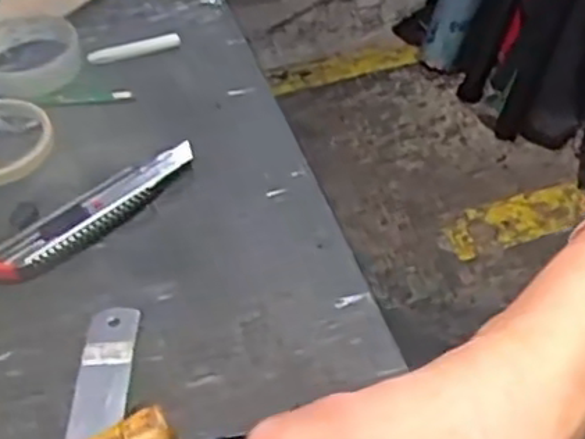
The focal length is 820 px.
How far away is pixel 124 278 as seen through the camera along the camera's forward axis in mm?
544

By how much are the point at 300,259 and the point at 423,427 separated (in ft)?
1.07

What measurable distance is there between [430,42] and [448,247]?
0.67 meters

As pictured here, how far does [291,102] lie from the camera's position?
90.01 inches

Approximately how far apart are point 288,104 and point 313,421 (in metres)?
2.08

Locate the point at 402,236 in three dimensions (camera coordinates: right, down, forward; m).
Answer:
(0.244, 0.039, 1.801)

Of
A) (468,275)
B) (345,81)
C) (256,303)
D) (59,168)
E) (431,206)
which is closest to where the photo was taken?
(256,303)

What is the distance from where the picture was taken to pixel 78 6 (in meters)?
0.84

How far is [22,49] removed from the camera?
0.76m

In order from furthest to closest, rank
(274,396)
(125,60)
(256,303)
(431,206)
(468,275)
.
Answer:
(431,206) > (468,275) > (125,60) > (256,303) > (274,396)

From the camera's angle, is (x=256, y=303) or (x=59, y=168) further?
(x=59, y=168)

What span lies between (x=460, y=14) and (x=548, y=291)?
198.3cm

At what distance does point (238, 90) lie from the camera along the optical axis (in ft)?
2.26

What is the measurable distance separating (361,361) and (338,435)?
26.5 cm

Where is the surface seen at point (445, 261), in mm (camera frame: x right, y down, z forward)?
(328, 91, 1736)

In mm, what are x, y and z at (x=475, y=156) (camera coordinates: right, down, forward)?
(450, -155, 1981)

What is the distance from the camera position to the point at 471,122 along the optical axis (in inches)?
81.24

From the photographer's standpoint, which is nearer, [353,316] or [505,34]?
[353,316]

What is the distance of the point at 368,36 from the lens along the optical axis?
7.808 feet

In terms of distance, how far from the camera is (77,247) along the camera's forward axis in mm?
561

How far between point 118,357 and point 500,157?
5.321ft

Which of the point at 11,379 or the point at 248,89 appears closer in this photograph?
the point at 11,379

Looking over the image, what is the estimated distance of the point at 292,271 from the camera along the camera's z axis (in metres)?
0.54
